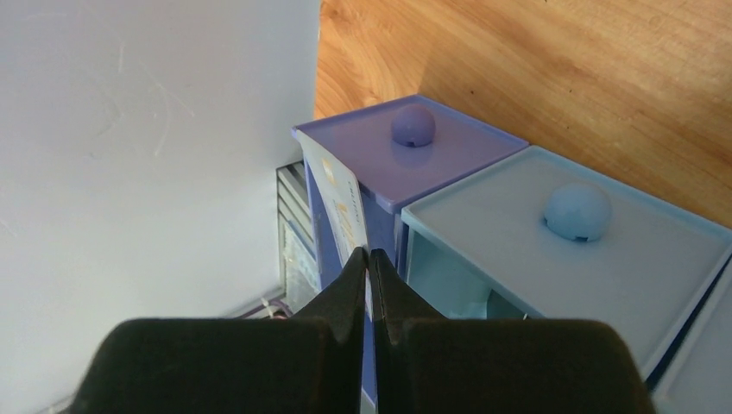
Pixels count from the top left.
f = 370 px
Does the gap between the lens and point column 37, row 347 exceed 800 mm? Nope
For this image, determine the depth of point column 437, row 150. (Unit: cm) 15.3 cm
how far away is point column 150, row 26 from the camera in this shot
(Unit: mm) 249 mm
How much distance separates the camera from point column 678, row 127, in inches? 4.6 in
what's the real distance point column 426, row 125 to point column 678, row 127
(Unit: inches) 3.3 in
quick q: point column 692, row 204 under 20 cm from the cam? Yep
